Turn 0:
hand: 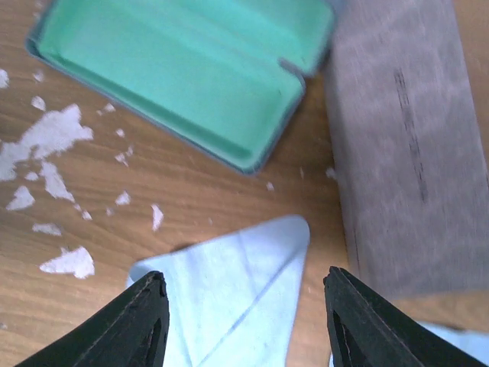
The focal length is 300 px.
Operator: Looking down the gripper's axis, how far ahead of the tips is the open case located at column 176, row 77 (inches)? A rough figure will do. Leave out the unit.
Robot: 5
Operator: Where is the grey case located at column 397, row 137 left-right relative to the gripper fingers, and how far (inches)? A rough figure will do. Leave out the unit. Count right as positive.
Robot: +3
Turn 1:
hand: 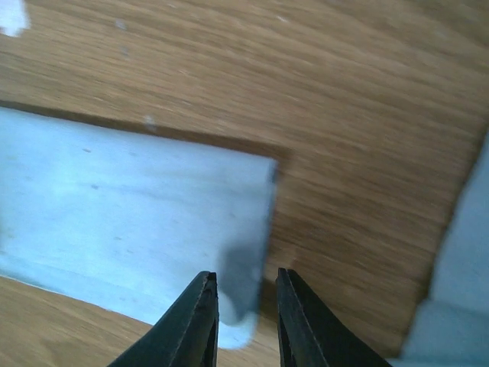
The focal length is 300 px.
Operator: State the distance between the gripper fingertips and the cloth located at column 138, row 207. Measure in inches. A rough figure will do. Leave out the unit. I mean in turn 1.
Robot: 2
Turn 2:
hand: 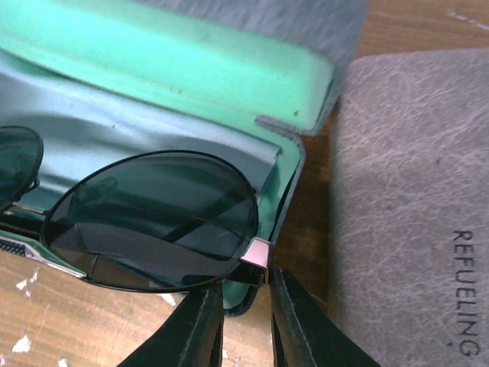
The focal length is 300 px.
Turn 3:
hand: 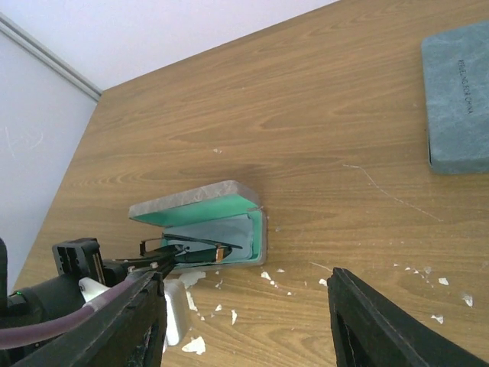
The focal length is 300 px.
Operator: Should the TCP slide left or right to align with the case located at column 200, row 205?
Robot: left
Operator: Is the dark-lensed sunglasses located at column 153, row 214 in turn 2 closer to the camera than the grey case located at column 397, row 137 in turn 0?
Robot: yes
